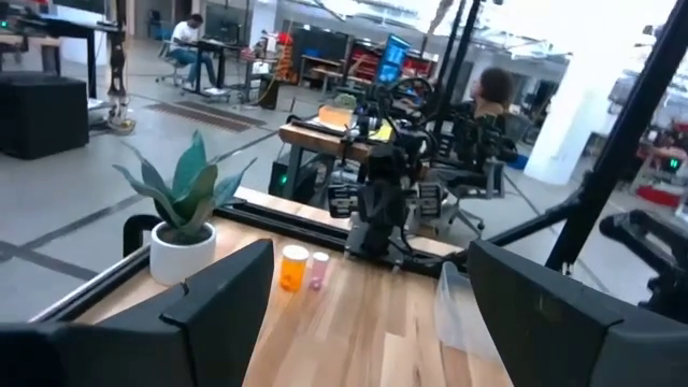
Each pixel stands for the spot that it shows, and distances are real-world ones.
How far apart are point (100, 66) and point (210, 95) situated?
1602mm

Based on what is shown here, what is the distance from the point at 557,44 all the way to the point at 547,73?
1.153 ft

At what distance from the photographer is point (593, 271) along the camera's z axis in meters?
2.931

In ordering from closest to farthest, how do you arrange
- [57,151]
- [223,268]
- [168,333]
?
1. [168,333]
2. [223,268]
3. [57,151]

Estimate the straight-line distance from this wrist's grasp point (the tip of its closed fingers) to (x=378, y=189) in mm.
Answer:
468

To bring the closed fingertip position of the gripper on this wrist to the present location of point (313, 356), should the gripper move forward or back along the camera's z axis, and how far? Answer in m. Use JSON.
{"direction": "forward", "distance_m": 0.385}

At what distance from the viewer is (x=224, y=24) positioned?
4898mm

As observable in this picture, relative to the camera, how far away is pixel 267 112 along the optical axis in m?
5.326

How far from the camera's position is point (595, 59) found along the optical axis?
4295 mm

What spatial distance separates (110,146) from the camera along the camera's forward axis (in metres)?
3.294

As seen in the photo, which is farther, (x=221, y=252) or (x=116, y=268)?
(x=221, y=252)

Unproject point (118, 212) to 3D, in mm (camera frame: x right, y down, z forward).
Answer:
(-1509, 106, 2291)

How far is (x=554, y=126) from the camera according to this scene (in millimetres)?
4679

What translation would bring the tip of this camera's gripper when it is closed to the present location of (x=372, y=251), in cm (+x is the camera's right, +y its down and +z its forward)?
(4.7, 9.9, 64.6)

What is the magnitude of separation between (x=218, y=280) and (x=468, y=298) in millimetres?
707

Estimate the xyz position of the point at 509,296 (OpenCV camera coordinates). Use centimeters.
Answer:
(4.0, 2.4, 8.4)

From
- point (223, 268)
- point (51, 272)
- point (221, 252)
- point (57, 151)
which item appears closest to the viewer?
point (223, 268)

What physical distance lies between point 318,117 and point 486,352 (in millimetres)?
1821

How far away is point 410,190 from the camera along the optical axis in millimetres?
589

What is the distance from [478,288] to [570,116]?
17.917ft

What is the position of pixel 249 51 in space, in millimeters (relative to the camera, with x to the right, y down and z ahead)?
(-1380, -2083, 4969)

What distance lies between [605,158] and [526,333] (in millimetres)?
689

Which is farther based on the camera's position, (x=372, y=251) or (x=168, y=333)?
(x=372, y=251)

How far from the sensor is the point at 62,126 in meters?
2.864

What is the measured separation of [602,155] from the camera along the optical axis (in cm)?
61.9

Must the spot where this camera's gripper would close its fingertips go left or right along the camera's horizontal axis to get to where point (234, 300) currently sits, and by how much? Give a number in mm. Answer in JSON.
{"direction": "left", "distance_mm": 35}
